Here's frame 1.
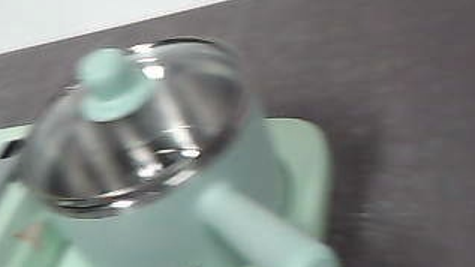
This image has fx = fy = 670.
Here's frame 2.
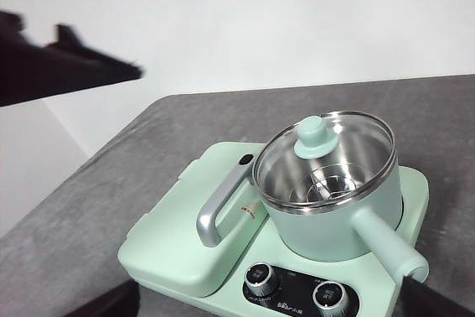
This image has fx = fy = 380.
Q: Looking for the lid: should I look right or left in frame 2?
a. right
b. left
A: a. right
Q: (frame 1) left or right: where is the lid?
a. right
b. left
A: b. left
